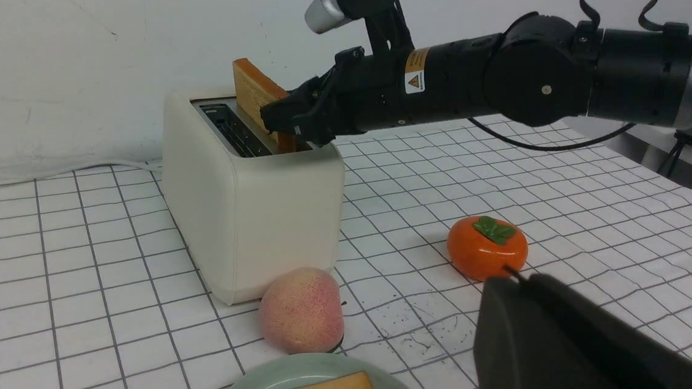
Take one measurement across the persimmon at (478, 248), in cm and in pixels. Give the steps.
Physical span ≈ 8.6 cm
Opposite edges: (448, 248), (527, 248)
Apparent span = 527 − 448 = 79 px
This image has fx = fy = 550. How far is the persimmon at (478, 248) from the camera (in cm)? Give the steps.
Distance from the camera = focal length × physical span / apparent span = 550 × 8.6 / 79 = 59.9 cm
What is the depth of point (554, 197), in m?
0.834
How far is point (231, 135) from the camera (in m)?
0.536
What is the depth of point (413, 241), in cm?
69.3
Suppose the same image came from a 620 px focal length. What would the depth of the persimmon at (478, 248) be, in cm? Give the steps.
Distance from the camera = focal length × physical span / apparent span = 620 × 8.6 / 79 = 67.5 cm
